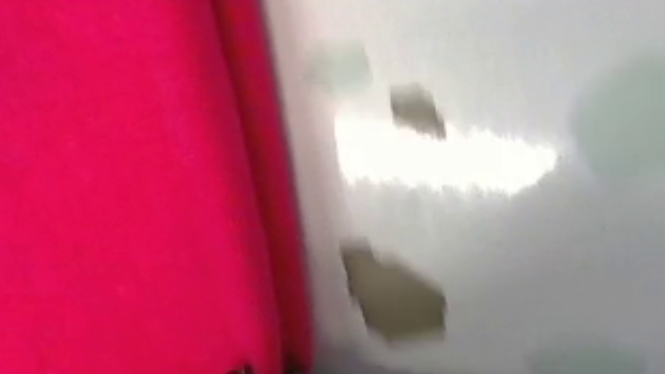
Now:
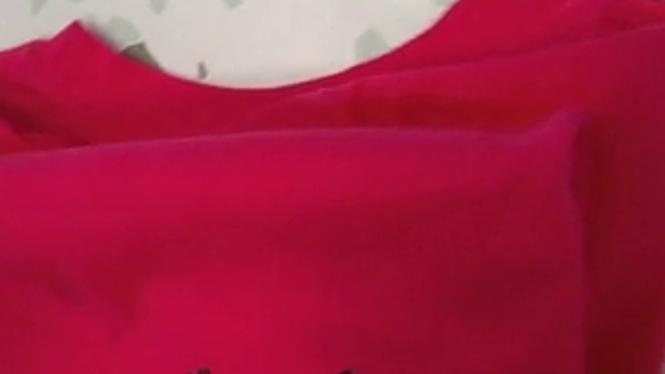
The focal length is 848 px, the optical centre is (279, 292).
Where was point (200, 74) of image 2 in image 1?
out of view
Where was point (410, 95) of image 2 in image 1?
out of view
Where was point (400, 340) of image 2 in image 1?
out of view
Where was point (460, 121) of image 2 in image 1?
out of view
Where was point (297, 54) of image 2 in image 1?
out of view
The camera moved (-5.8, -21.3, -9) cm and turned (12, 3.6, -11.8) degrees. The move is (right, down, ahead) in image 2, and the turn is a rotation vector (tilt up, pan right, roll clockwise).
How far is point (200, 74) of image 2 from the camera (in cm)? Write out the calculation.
Same point in image 1: out of view, so can't triangulate
Depth ~ 24.9 cm
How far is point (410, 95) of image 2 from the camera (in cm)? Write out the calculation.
Same point in image 1: out of view, so can't triangulate
Depth ~ 18.7 cm
